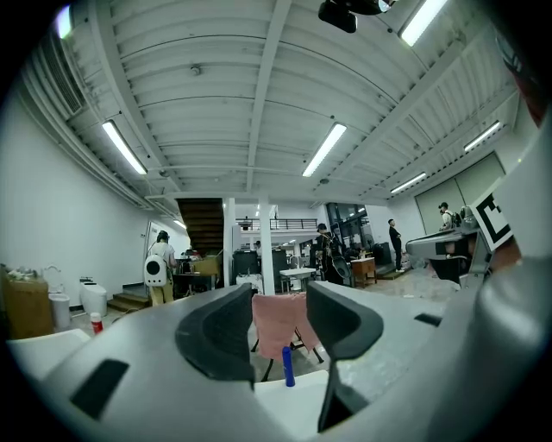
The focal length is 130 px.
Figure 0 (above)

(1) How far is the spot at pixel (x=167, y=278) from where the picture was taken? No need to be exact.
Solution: 5 feet.
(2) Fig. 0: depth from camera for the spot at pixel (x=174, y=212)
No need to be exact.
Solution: 12 feet.
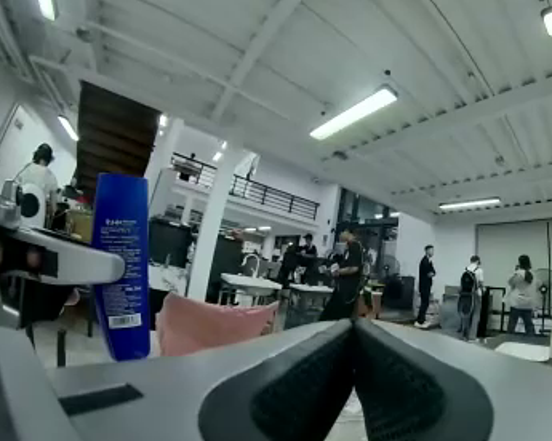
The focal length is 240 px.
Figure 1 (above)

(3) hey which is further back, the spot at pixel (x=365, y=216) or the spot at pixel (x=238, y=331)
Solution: The spot at pixel (x=365, y=216).
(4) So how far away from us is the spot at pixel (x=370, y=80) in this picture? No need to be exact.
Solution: 6 feet.
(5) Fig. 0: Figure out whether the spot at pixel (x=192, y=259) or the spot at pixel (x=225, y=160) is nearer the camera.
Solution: The spot at pixel (x=225, y=160).
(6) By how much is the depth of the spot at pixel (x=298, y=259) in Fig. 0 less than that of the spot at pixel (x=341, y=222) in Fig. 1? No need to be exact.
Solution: 8 feet.
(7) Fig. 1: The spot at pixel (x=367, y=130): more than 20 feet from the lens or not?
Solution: No.
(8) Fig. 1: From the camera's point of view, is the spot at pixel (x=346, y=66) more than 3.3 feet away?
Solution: Yes.
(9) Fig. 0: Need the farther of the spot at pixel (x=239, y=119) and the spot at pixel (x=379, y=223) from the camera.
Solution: The spot at pixel (x=379, y=223).
